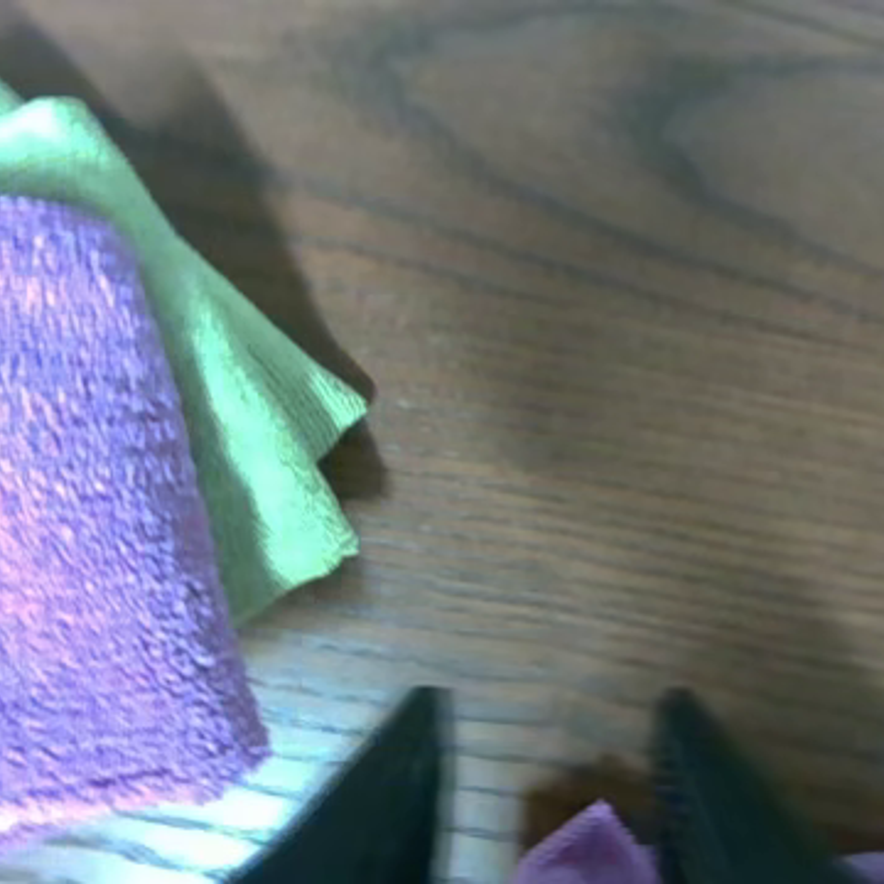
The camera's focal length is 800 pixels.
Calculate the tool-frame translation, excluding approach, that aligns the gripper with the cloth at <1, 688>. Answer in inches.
3.9 inches to the left; 1.3 inches down

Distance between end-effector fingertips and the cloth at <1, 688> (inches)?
4.4 inches

